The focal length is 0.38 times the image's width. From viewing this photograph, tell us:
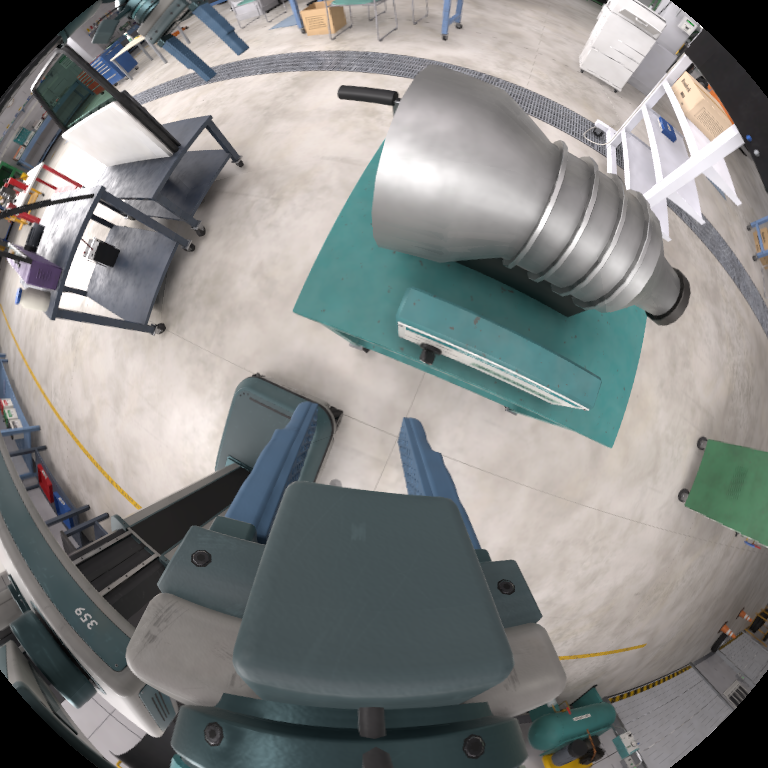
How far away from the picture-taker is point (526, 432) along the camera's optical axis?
4.167 feet

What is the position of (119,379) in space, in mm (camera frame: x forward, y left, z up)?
(1423, 1855, 32)

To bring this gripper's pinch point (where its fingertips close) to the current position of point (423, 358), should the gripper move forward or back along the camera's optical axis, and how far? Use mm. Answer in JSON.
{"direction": "forward", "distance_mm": 307}

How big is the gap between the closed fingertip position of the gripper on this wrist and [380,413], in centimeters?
115.1

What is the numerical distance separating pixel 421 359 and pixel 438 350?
0.03 metres

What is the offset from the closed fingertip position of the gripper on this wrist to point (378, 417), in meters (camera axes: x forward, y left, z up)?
(1.147, 0.011, -0.130)

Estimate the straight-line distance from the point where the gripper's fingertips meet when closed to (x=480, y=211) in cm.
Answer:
28.7

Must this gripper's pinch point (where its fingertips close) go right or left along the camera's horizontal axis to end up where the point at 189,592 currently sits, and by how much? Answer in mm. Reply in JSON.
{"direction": "left", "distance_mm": 22}

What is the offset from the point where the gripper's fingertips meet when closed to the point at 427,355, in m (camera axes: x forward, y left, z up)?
(0.310, -0.087, 0.070)

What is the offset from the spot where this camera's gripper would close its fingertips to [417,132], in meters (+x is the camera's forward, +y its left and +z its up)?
(0.060, -0.051, 0.294)

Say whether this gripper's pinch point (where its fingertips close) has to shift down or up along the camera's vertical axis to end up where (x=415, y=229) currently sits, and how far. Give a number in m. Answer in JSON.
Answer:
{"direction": "up", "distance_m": 0.220}

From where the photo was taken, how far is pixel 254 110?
4.343ft

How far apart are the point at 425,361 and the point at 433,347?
1.09 inches

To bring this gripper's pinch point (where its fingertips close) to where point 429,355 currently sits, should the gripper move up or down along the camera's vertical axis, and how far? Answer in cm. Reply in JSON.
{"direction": "up", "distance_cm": 7.1}

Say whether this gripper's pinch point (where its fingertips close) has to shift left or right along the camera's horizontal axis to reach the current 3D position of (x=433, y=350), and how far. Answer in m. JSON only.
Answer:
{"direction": "right", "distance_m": 0.097}

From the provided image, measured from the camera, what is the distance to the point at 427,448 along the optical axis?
0.435 ft

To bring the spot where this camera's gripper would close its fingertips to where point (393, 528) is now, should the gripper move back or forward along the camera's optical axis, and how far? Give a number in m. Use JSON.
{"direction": "back", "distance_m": 0.127}

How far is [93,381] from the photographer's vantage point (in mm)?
1450

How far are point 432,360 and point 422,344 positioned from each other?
3.6 centimetres

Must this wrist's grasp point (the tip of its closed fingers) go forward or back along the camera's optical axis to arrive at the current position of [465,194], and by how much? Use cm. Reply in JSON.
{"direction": "forward", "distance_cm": 10.0}
